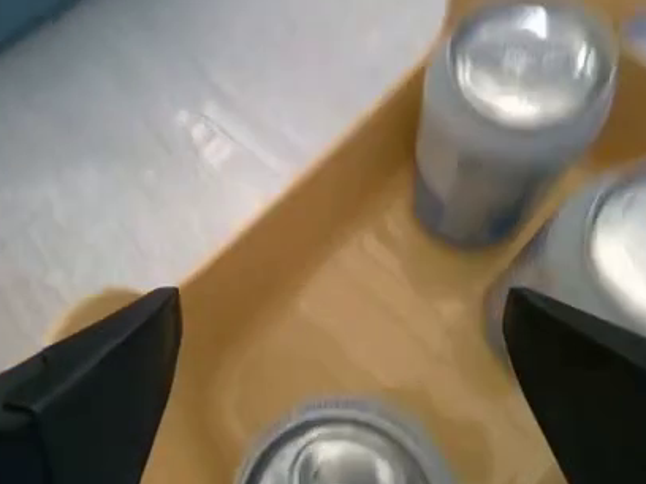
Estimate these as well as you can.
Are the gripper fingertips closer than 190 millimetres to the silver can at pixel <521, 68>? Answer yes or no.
yes
